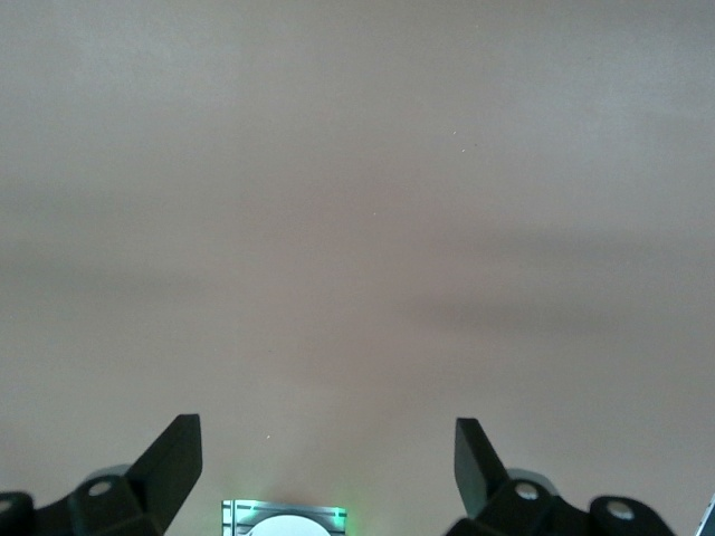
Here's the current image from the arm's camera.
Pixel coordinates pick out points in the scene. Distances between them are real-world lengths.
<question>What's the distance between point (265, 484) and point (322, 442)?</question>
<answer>approx. 12.0 centimetres</answer>
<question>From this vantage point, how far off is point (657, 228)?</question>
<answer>approx. 53.2 centimetres</answer>
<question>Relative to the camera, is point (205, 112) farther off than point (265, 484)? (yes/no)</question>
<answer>no</answer>
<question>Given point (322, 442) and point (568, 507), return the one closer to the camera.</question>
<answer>point (568, 507)</answer>
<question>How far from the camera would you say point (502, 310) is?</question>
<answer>approx. 56.6 centimetres</answer>
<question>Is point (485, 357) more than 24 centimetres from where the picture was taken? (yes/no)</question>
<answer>yes</answer>
